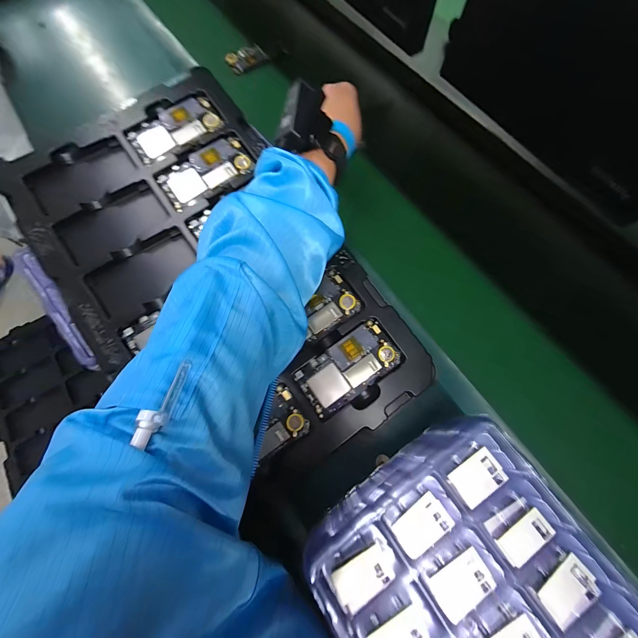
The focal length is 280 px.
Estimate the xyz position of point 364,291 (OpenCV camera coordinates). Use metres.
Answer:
(0.059, -0.036, 0.364)

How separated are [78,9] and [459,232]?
100.2 centimetres

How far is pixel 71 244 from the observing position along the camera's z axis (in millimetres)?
358

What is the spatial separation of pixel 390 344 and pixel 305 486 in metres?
0.195

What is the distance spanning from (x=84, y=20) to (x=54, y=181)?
59.8cm

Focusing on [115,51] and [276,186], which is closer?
[276,186]

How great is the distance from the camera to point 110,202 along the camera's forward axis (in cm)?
37.8

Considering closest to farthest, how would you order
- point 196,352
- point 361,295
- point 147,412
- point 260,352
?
1. point 147,412
2. point 196,352
3. point 260,352
4. point 361,295

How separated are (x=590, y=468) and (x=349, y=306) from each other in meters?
0.813

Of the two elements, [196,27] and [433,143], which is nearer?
[433,143]

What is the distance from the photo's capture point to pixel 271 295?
219mm

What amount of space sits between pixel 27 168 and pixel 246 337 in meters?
0.429

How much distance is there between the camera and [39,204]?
359mm

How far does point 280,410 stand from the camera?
1.107 ft

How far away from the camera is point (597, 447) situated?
679 millimetres

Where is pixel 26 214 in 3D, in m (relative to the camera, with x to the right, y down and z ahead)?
(-0.376, -0.134, 0.356)

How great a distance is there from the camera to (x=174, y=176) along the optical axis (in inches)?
15.37

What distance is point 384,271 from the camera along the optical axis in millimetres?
661

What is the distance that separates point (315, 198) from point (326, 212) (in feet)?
0.055

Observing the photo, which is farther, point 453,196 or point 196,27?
point 196,27

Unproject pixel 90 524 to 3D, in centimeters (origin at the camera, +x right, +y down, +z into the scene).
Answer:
(-9.5, 8.6, 11.5)

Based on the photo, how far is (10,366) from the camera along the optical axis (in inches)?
27.21

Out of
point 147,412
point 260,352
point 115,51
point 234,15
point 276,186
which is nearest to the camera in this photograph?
point 147,412
